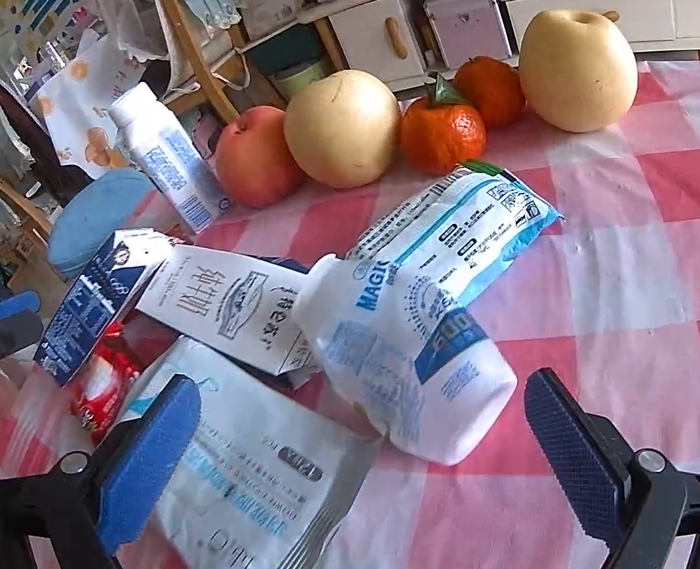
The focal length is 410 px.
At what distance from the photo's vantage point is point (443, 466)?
137 mm

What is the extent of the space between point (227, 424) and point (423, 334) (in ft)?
0.305

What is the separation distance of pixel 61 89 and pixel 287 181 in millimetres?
1297

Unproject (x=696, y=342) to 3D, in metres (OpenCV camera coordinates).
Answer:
(0.136, 0.025, 0.115)

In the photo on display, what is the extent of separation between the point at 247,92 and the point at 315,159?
144.9 centimetres

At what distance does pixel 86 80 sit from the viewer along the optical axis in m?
1.036

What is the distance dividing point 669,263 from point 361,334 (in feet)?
0.466

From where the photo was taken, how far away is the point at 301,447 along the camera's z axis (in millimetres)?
149

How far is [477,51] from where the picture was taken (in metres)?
1.033

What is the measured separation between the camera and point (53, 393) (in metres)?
0.287

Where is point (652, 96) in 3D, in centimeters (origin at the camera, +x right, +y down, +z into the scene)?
(21.7, -13.2, 20.7)

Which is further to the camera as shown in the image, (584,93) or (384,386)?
(584,93)

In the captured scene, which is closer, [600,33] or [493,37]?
[600,33]

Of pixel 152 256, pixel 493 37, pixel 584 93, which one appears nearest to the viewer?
pixel 584 93

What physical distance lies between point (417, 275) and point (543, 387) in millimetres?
64

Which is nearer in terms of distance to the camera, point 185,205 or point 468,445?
point 468,445

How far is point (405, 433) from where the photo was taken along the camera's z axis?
0.136 m

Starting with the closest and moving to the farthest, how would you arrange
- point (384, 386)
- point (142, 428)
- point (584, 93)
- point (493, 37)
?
point (142, 428), point (384, 386), point (584, 93), point (493, 37)

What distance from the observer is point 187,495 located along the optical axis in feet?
0.469

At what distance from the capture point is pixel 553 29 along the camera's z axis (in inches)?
7.00

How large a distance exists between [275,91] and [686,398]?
1680 mm

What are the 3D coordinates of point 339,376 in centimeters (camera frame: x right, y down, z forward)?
(-0.4, 3.7, 16.1)

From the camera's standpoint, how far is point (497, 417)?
0.140m
